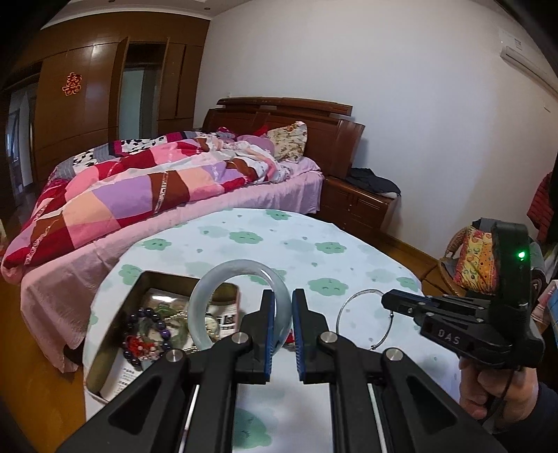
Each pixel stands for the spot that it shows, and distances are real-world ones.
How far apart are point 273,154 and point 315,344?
5.422 ft

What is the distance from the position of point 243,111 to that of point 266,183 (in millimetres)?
1421

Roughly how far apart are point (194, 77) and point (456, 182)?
3.721 metres

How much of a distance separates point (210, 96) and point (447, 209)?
3.262 meters

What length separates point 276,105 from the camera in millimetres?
1828

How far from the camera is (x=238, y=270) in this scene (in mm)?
136

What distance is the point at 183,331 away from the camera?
23.2 cm

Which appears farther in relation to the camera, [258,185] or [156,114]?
[156,114]

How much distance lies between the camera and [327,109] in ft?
5.036

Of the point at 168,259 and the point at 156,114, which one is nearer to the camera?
the point at 168,259

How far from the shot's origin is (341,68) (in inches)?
55.66

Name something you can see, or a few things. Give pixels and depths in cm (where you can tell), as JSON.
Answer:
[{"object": "patchwork quilt", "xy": [139, 188], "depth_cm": 71.1}, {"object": "floral pillow", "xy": [289, 139], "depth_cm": 160.2}, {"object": "tin", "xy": [115, 348], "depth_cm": 17.5}, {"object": "jade bangle", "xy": [223, 278]}]

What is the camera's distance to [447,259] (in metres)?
0.860

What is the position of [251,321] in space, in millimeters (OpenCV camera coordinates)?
(-14, 37, 93)

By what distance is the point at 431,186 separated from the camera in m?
1.363

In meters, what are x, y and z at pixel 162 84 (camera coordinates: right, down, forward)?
(-1.685, -2.204, 2.085)

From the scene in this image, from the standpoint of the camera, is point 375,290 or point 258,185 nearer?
point 375,290

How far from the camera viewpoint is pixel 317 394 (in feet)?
0.656
